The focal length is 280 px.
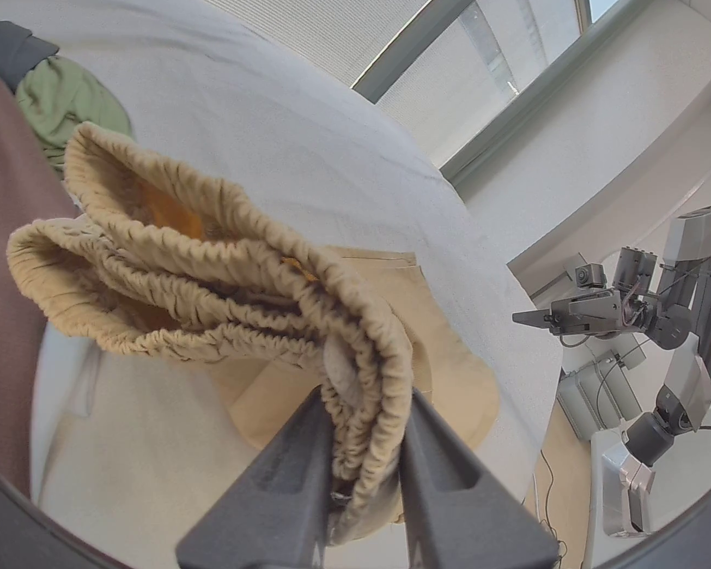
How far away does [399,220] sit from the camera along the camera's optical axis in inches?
20.92

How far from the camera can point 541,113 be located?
157.6 centimetres

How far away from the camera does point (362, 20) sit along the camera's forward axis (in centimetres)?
96.6

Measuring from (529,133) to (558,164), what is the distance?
320mm

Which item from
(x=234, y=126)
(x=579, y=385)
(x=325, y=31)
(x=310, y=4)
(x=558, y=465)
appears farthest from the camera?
(x=579, y=385)

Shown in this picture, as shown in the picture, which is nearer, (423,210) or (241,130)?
(241,130)

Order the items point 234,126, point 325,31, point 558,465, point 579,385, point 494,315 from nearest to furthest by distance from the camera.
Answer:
point 234,126 < point 494,315 < point 325,31 < point 558,465 < point 579,385

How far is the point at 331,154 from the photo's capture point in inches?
19.37

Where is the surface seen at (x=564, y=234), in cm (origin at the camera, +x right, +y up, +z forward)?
(171.4, 35.6, 195.8)

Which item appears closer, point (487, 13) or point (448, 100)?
point (487, 13)

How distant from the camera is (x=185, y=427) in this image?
0.480ft

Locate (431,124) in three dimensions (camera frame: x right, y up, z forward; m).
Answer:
(0.515, 1.056, 1.653)

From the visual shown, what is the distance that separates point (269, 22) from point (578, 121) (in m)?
2.039

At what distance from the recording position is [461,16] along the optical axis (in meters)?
0.986

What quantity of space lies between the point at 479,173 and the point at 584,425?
2.221m

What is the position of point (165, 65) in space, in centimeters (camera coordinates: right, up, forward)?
(-27.8, 30.2, 28.0)

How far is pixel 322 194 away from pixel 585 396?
8.375ft

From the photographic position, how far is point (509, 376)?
486 mm

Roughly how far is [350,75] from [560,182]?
1568mm

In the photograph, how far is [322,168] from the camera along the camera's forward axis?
1.428 ft

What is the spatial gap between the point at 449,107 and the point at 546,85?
0.740m

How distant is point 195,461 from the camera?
5.47 inches

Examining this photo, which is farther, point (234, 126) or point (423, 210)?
point (423, 210)
